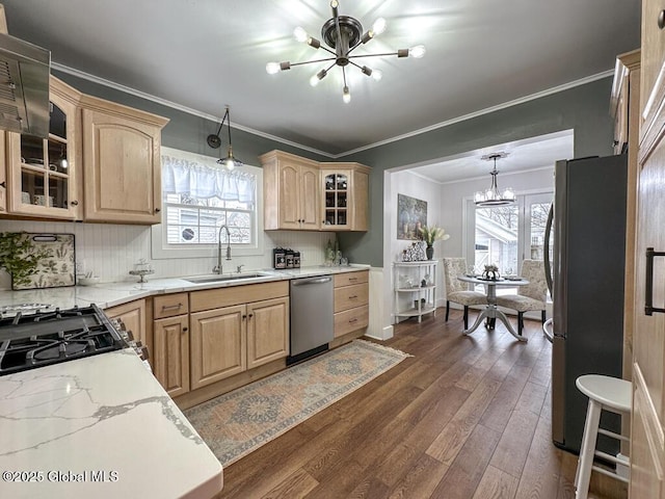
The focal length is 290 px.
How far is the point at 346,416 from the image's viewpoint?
2.04 meters

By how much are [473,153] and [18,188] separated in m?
3.40

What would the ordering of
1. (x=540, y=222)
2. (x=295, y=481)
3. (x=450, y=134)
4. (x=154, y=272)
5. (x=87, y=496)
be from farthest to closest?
(x=540, y=222) > (x=450, y=134) > (x=154, y=272) > (x=295, y=481) > (x=87, y=496)

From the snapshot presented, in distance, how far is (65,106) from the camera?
1.78m

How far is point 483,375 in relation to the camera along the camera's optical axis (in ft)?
8.70

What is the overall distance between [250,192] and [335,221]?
1.07 metres

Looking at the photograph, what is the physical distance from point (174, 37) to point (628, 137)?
8.58 ft

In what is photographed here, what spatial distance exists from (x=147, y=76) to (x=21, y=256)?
5.01 feet

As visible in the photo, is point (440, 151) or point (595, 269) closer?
point (595, 269)

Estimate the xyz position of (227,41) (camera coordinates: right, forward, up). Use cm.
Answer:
(-66, 181, 131)

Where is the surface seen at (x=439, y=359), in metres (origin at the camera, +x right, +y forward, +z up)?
(1.12, 3.01, -1.15)

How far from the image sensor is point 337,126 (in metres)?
3.13

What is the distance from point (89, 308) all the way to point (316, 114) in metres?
2.40

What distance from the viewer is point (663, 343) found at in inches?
21.5

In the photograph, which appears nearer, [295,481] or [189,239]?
[295,481]

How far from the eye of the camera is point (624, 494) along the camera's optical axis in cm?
142

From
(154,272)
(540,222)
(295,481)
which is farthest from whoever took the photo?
(540,222)

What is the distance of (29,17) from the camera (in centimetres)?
160

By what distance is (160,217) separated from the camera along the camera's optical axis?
2240 millimetres

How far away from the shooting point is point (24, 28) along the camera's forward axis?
1677mm

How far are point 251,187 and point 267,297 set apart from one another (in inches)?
52.4

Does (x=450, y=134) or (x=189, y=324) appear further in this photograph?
(x=450, y=134)

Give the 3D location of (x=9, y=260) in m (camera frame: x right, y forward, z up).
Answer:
(-2.06, 1.83, -0.07)
